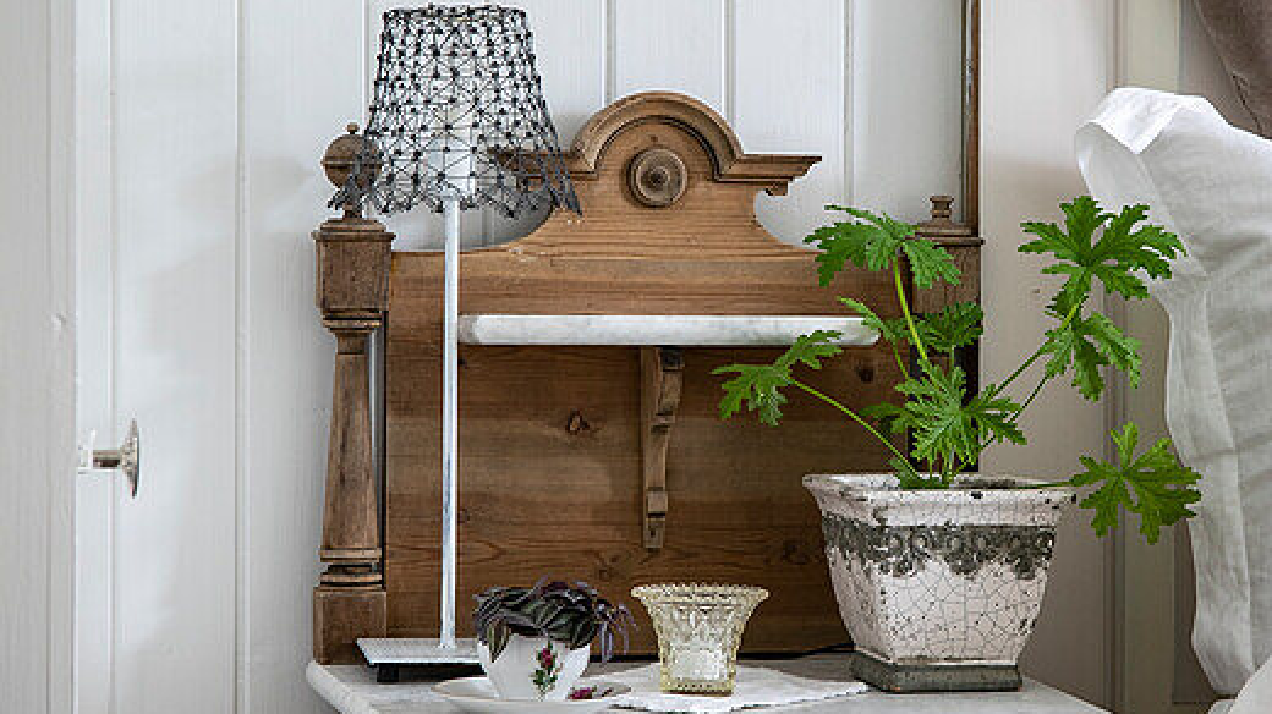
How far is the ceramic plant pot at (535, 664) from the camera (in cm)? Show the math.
Opposite edges: (479, 650), (589, 662)
True span: about 8.1 cm
Apparent span = sqrt((589 - 479)^2 + (662 - 650)^2) = 111 px
Focal length: about 2510 px
Distance = focal length * true span / apparent span = 2510 * 8.1 / 111 = 183.2 cm
